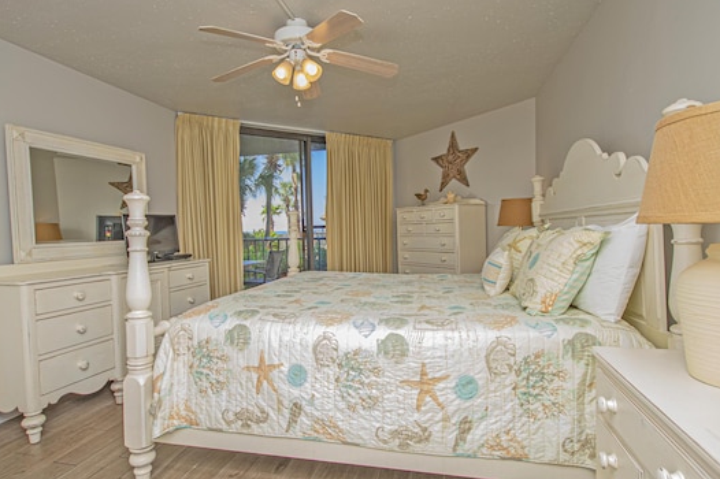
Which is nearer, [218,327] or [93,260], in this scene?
[218,327]

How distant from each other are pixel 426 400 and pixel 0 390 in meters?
2.26

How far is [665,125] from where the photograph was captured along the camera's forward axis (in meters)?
0.92

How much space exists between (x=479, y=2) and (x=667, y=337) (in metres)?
1.82

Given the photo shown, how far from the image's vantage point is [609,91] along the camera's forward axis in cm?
230

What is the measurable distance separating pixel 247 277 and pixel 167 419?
2610mm

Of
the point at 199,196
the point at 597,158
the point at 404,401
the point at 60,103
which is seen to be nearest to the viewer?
the point at 404,401

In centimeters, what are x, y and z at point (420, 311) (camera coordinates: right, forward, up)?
(27, 177, -32)

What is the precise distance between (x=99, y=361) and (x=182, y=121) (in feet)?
7.64

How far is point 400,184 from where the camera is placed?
16.8ft

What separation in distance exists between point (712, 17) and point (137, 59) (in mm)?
2969

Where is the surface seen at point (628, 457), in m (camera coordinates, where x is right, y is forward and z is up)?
(0.67, 1.03, -0.55)

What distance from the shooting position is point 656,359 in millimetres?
1155

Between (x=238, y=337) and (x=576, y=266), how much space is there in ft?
4.70

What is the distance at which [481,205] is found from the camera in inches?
167

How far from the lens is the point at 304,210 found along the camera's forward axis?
462 centimetres

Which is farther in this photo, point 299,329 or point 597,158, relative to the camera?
point 597,158

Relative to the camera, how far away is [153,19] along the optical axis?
2140 mm

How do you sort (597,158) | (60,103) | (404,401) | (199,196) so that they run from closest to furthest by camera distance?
(404,401) < (597,158) < (60,103) < (199,196)

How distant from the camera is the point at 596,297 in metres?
1.65

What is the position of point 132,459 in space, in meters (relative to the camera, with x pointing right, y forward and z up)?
(-0.99, 1.64, -0.95)

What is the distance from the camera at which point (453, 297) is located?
6.81ft

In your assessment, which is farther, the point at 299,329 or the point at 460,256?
the point at 460,256
